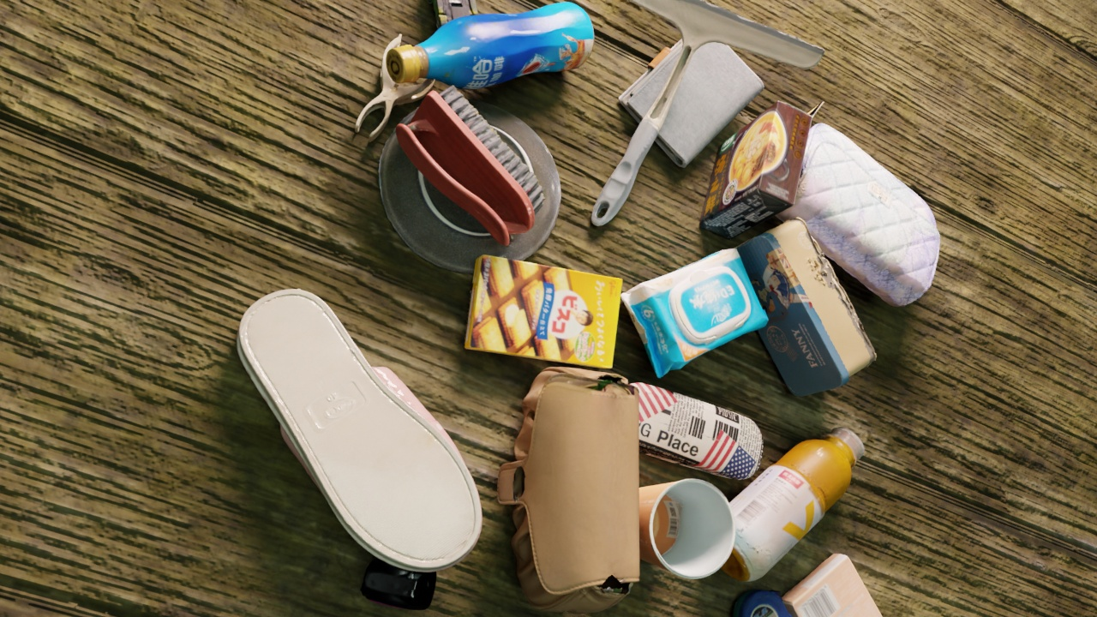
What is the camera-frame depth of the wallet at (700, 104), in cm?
84.2
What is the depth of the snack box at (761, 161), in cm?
80.7
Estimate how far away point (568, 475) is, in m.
0.61
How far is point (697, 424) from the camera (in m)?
0.74
